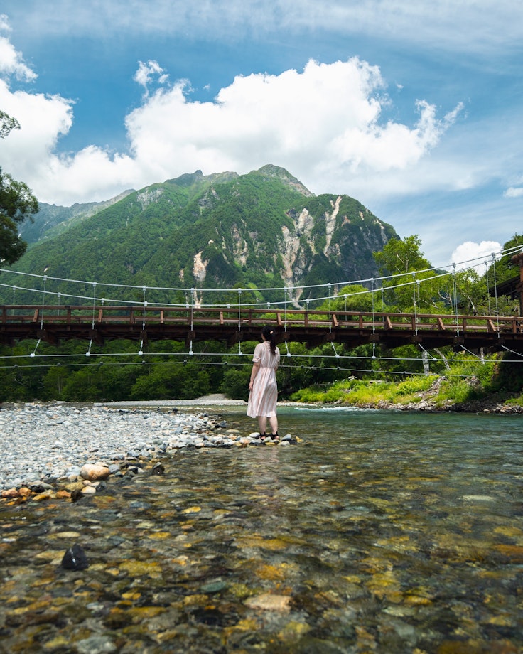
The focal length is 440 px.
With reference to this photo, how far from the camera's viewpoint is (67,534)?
2975mm

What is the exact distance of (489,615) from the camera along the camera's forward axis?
1867 mm

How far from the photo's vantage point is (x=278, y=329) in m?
21.0

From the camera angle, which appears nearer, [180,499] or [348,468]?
[180,499]

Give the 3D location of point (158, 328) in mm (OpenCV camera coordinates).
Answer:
(-4965, 86, 21266)

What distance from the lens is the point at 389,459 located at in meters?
6.17

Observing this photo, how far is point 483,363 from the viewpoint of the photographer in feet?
81.7

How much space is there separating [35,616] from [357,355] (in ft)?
133

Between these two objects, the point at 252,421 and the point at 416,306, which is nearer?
the point at 252,421

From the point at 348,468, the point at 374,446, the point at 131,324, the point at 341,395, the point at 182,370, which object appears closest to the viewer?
the point at 348,468

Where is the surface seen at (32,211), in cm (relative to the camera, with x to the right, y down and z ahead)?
(-1411, -711, 2708)

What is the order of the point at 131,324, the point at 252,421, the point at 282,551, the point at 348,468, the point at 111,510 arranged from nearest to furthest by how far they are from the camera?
the point at 282,551, the point at 111,510, the point at 348,468, the point at 252,421, the point at 131,324

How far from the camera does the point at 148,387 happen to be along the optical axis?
54.5 m

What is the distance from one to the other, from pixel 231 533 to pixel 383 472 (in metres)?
2.72

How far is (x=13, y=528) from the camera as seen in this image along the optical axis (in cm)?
310

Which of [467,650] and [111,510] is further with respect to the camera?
[111,510]

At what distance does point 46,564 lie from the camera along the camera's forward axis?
2428 millimetres

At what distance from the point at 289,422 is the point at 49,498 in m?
11.7

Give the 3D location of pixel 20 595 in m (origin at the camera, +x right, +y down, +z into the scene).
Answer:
(-1.12, 1.25, 2.05)

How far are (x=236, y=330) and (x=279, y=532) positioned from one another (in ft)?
58.2

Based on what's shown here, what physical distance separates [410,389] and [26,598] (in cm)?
2892

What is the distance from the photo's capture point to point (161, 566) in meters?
2.42

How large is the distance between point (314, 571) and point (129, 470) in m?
3.46
